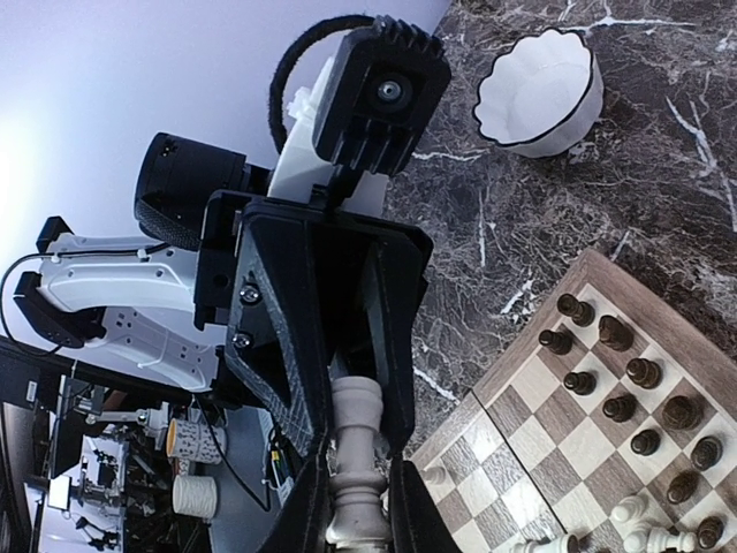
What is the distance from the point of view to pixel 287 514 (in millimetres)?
67

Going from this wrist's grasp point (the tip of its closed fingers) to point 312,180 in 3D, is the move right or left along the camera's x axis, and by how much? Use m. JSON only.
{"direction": "left", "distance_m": 0.019}

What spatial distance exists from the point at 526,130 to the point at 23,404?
1.21 meters

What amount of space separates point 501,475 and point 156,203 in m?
0.29

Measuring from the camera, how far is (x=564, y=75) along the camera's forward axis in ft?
1.04

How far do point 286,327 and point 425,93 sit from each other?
0.284 feet

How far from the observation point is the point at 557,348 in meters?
0.23

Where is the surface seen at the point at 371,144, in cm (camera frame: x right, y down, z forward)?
(0.5, -4.5, 12.9)

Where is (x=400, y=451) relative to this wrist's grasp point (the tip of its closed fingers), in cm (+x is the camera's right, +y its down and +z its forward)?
(1.2, -0.3, 1.1)

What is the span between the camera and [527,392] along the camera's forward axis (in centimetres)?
25.5

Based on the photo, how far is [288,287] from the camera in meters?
0.12

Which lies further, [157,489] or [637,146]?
[157,489]

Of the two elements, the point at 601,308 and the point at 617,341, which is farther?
the point at 601,308

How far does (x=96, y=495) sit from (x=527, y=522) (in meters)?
3.65

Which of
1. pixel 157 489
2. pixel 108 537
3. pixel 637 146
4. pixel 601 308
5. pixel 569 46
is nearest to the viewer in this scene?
pixel 601 308

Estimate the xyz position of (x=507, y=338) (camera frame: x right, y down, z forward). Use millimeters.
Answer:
(126, 51, 314)

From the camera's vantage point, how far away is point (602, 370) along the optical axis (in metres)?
0.21

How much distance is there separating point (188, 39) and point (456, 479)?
2.237 feet

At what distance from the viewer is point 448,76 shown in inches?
4.52

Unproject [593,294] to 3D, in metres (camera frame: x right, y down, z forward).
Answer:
(0.160, 0.011, 0.235)

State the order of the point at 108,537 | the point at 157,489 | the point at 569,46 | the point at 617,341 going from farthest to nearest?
the point at 157,489
the point at 108,537
the point at 569,46
the point at 617,341

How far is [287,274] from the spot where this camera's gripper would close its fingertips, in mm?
64

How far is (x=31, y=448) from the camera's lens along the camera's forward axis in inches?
110.43

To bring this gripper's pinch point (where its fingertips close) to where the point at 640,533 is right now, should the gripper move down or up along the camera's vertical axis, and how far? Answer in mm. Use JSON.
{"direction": "down", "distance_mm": 82}

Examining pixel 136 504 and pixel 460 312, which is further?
pixel 136 504

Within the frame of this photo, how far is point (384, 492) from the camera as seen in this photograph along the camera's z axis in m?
0.08

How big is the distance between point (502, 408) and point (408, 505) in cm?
22.5
